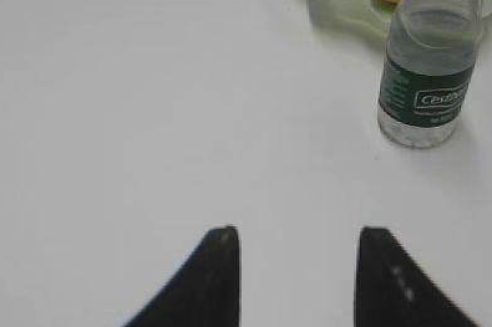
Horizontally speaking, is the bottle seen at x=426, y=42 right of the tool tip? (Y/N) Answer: Y
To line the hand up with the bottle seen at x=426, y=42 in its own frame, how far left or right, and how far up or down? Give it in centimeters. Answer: 8.7 cm to the right, then 2.5 cm down
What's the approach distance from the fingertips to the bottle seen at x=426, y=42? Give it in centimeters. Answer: 28.2 cm
